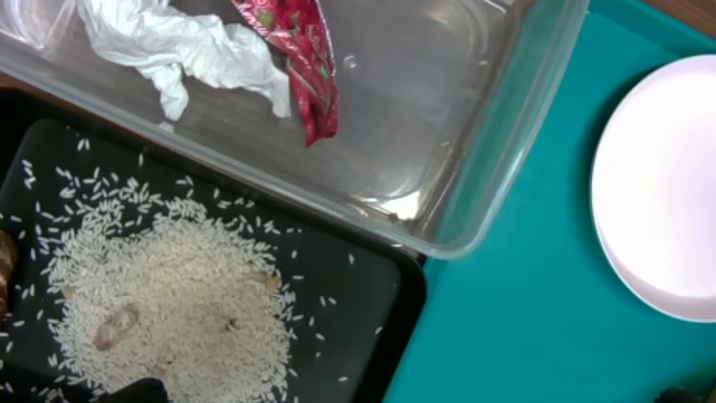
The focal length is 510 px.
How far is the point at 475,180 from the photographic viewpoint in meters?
0.294

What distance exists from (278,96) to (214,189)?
74mm

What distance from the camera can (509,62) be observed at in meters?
0.327

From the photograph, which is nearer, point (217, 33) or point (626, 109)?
point (217, 33)

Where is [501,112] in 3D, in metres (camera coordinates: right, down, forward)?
(0.092, -0.057, 0.315)

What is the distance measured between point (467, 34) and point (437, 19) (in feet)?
0.073

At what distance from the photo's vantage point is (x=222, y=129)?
32.9cm

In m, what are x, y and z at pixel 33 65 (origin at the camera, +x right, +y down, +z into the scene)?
(-0.190, -0.080, 0.324)

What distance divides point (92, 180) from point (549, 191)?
0.969 feet

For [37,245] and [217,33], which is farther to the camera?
[37,245]

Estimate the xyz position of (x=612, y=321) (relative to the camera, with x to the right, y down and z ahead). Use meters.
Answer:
(0.185, 0.087, 0.343)

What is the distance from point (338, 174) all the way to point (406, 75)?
0.080m

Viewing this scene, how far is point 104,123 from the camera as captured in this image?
0.326m

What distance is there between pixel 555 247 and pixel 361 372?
160 mm

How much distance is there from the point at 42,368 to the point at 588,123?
0.390 metres

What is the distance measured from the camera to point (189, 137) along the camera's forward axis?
1.064ft

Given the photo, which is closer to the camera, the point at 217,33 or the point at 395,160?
the point at 217,33

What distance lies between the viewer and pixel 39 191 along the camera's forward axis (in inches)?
12.86

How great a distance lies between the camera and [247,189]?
0.331 m

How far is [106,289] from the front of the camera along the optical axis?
0.326 m

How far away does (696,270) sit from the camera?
1.123 feet
